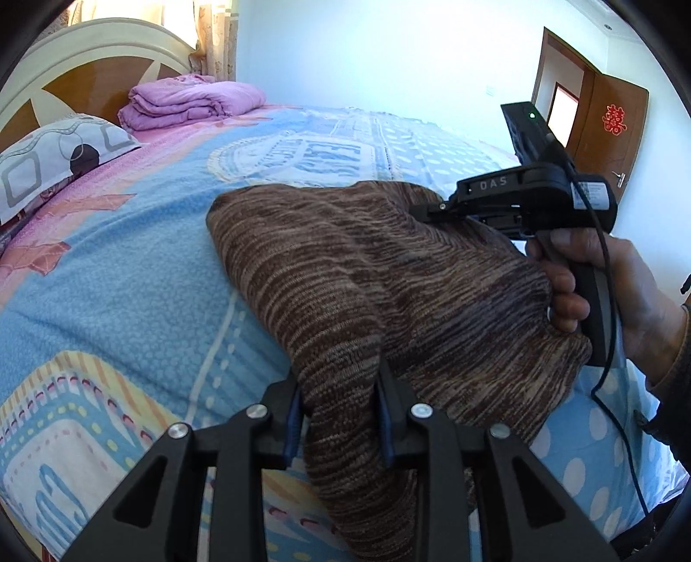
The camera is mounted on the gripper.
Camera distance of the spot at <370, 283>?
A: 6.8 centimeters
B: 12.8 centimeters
B: 12.8 centimeters
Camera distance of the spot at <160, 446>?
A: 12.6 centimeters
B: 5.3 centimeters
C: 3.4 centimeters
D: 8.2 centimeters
B: 5.3 centimeters
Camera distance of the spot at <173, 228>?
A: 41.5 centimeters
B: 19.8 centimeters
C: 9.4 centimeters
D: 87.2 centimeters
B: 19.8 centimeters
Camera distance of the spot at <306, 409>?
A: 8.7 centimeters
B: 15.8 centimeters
A: 8.7 centimeters
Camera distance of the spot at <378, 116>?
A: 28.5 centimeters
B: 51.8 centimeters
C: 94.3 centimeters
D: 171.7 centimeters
C: 94.3 centimeters
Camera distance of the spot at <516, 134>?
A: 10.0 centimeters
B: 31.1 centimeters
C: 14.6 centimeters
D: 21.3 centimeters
C: 14.6 centimeters
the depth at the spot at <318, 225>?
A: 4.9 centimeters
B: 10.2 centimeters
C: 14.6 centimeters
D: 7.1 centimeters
C: 14.6 centimeters
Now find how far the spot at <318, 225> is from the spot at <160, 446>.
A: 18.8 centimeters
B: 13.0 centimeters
B: 13.0 centimeters
